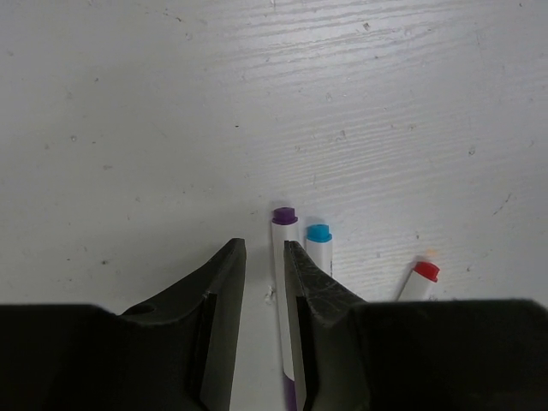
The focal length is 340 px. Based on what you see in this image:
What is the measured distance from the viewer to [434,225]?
0.175 m

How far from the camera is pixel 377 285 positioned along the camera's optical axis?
0.180 meters

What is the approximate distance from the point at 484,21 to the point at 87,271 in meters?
0.230

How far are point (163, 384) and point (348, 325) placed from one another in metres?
0.036

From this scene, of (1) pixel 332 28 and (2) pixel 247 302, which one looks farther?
(2) pixel 247 302

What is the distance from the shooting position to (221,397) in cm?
9.4

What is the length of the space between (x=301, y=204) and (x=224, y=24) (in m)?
0.092

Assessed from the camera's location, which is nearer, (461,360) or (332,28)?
(461,360)

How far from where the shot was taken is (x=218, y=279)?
0.317 ft

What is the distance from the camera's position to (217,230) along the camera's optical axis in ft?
0.557

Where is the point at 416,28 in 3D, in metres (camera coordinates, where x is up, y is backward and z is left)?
(0.086, -0.157, -0.066)

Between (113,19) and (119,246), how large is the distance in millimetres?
106

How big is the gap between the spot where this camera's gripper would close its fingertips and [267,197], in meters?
0.029

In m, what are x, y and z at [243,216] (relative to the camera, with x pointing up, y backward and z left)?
(-0.003, -0.169, 0.016)

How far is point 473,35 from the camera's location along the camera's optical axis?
0.159 metres

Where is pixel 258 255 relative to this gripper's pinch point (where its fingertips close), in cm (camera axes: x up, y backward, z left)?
(-0.7, -2.4, 0.4)

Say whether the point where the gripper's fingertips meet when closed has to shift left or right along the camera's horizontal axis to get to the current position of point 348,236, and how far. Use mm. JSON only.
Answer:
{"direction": "right", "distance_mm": 43}

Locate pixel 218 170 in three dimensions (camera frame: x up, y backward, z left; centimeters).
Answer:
(1.9, -16.4, 2.8)

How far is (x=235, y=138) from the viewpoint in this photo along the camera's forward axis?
16.2 centimetres

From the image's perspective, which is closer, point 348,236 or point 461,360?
point 461,360

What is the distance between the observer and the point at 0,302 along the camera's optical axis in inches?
6.72

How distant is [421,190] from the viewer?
0.562 feet

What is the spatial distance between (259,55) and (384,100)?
2.51 inches

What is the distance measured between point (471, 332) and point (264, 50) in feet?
0.500

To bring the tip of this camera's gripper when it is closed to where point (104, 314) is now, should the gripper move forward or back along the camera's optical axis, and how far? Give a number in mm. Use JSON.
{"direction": "back", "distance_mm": 112}
